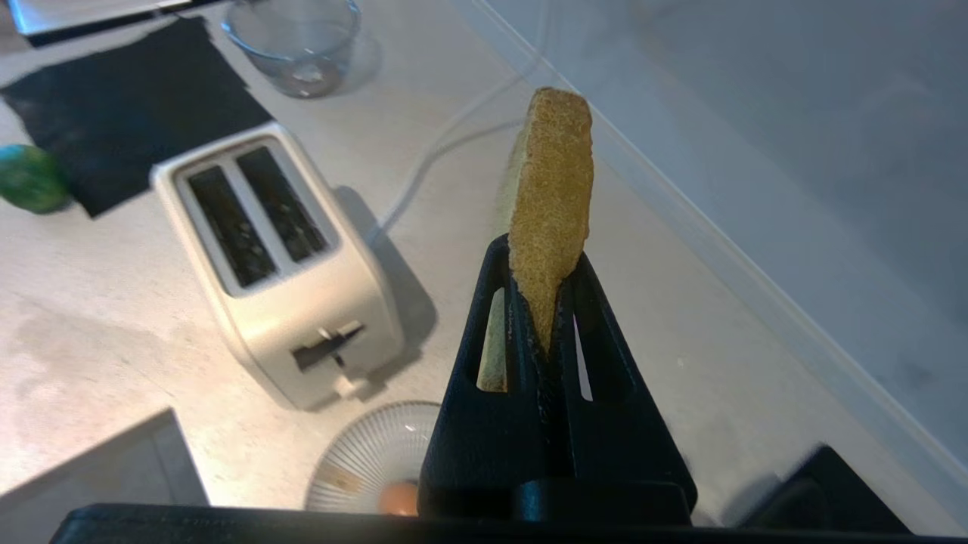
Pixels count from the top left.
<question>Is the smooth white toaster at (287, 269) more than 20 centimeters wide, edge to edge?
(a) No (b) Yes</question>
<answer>(a)</answer>
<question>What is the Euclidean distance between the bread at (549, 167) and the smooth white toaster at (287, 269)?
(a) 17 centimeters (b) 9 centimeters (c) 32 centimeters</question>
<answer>(c)</answer>
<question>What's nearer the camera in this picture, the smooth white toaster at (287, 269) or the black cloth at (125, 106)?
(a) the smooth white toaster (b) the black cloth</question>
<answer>(a)</answer>
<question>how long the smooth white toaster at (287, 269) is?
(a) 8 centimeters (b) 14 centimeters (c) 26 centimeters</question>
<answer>(c)</answer>
